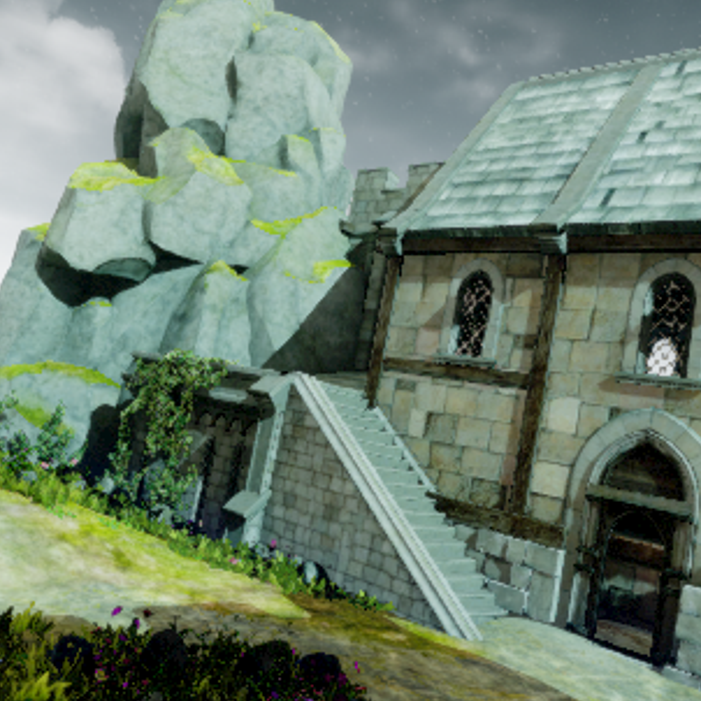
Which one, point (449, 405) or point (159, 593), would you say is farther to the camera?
point (449, 405)

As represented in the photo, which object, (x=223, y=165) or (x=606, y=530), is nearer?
(x=606, y=530)

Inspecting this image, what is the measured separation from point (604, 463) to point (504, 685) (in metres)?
5.09

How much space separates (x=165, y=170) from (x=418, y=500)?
13.2 metres

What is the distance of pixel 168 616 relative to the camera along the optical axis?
9.95m

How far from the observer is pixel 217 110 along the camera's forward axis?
25439mm

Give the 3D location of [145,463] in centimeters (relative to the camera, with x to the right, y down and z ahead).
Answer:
(-509, 272, 1800)

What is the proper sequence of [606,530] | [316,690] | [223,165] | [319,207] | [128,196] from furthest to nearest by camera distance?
[319,207]
[223,165]
[128,196]
[606,530]
[316,690]

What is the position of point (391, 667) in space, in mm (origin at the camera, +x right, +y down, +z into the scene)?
(487, 4103, 9901)

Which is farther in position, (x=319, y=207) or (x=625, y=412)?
(x=319, y=207)

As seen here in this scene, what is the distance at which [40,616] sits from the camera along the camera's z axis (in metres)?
8.23

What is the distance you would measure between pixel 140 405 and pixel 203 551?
18.7 ft

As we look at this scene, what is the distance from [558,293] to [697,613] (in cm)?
610

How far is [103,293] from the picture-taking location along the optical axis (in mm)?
21899

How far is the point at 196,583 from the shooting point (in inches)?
470

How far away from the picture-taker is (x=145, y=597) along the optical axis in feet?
34.6

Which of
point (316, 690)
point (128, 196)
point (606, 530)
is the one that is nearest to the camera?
point (316, 690)

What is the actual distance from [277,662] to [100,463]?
588 inches

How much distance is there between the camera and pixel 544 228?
1485cm

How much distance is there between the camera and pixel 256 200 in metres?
23.7

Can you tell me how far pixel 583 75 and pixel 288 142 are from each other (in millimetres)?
9785

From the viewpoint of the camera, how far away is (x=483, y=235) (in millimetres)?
16105

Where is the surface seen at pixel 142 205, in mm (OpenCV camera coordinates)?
(-6151, -4296, 21252)
